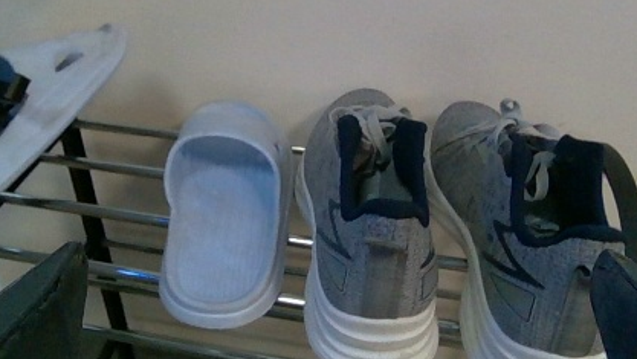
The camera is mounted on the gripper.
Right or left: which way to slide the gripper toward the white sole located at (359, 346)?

right

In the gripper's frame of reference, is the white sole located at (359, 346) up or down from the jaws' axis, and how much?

down by 20.5cm

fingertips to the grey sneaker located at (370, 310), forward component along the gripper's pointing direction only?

16.6cm

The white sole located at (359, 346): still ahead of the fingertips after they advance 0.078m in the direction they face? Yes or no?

yes

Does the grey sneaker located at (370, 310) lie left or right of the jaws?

right

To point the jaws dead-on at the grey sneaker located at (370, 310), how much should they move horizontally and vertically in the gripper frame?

right by 3.6cm, down by 18.8cm

